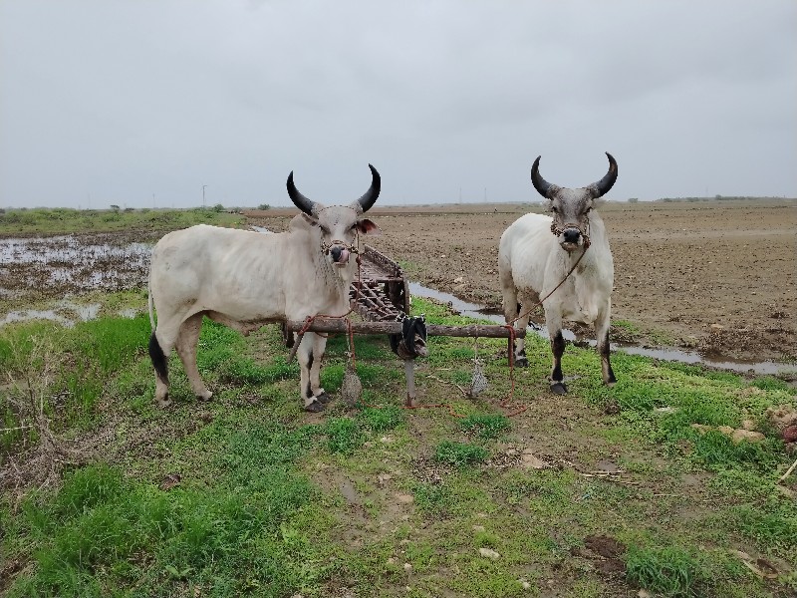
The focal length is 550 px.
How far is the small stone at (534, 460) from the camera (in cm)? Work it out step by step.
Endpoints: (522, 453), (545, 468)
Real span ≈ 23.5 cm
Apparent span = √((545 − 522)² + (468 − 453)²) = 27 px
Depth = focal length × real span ÷ apparent span = 550 × 23.5 ÷ 27 = 478.7 cm
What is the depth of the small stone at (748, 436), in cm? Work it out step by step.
Endpoints: (731, 436), (764, 435)
Real span ≈ 28.1 cm
Apparent span = √((764 − 731)² + (436 − 435)²) = 33 px
Depth = focal length × real span ÷ apparent span = 550 × 28.1 ÷ 33 = 468.3 cm
